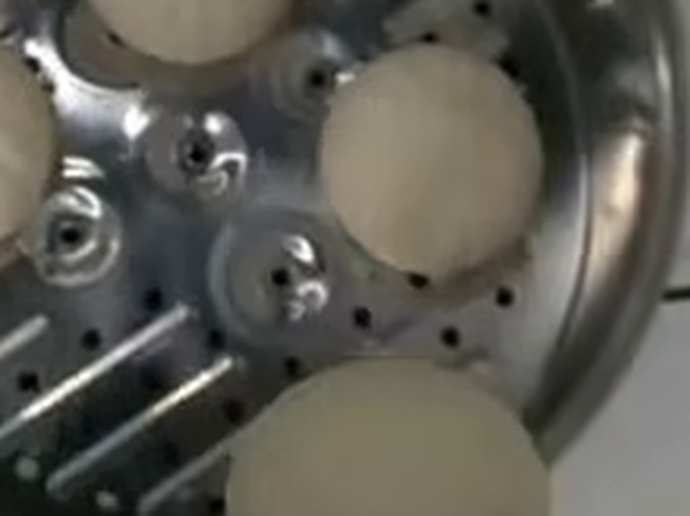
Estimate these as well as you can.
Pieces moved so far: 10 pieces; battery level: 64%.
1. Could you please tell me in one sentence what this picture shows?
It shows a close-up of several pale, rounded objects, which look like buns or dough, on a shiny perforated metal surface with droplets of clear liquid.
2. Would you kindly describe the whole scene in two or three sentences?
Several smooth, cream-coloured rounded objects rest on a round, shiny metal tray with small holes and raised or slotted lines. Clear wet droplets sit around some of the holes. A curved metal rim runs along the right side, with a pale surface beyond it.
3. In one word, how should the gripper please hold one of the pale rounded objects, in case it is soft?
Gently
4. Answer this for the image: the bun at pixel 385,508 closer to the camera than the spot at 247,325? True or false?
True
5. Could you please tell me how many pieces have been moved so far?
10 pieces
